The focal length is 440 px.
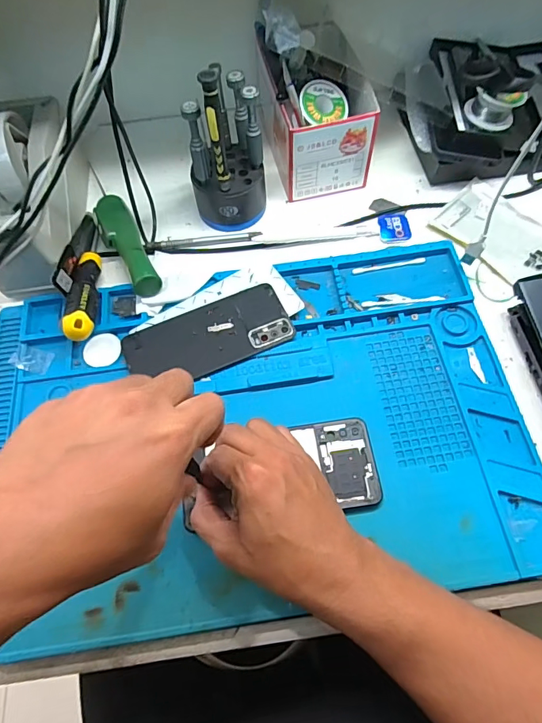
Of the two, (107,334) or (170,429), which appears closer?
(170,429)

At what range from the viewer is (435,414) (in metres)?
0.395

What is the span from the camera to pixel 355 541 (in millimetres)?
297

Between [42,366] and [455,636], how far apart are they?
40.8cm

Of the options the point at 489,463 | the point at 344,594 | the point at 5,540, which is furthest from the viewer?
the point at 489,463

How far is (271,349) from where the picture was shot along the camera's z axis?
42.0cm

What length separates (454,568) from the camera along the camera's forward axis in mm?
335

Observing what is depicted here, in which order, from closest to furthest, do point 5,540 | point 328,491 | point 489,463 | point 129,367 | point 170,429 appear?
point 5,540 → point 170,429 → point 328,491 → point 489,463 → point 129,367

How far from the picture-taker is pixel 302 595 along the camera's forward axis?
27.7cm

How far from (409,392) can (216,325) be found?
0.193m

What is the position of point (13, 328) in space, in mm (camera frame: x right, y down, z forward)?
(-259, -33, 444)

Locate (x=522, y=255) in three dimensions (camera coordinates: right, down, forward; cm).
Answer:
(26.8, -11.3, 47.0)

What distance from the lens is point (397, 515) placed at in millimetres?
353

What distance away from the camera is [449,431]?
38.8 centimetres

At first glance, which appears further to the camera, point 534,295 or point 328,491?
point 534,295

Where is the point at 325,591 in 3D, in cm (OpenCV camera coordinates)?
(3.4, 14.4, 27.7)

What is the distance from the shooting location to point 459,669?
0.267 metres

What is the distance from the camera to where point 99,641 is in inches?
13.09

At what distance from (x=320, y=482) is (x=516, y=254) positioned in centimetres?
34.2

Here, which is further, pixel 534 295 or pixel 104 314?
pixel 104 314

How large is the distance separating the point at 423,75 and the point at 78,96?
43.2 centimetres

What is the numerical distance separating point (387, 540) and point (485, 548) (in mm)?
76

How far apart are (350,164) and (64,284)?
0.330 meters
